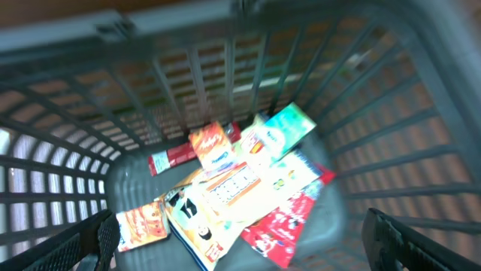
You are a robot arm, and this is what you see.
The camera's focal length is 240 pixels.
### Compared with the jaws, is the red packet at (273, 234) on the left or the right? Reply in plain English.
From the hand's current position, the red packet at (273, 234) is to the right.

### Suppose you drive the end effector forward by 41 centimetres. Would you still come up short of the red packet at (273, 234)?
No.

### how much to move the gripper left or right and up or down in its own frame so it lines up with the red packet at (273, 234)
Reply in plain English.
Aligning the claw with the red packet at (273, 234) in the end effector's frame takes 4.9 centimetres right and 21.9 centimetres down.

